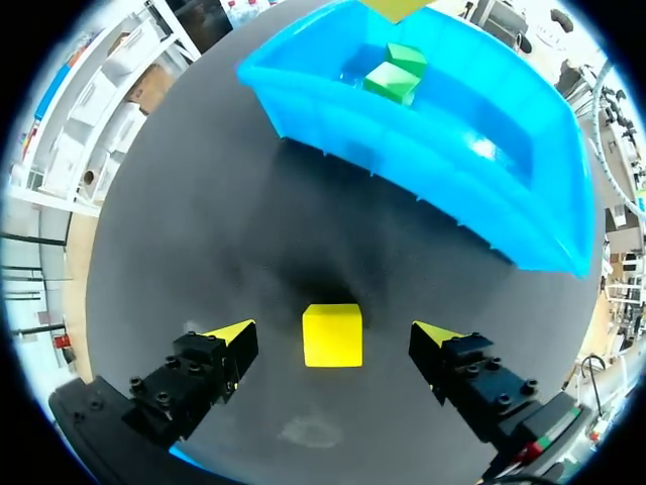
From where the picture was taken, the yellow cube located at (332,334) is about 101 mm away.
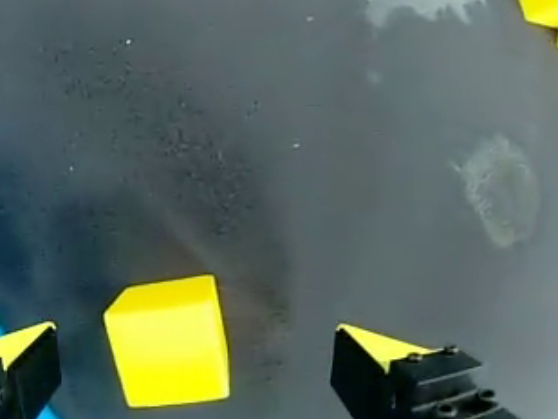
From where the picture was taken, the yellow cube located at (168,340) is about 92 mm away.
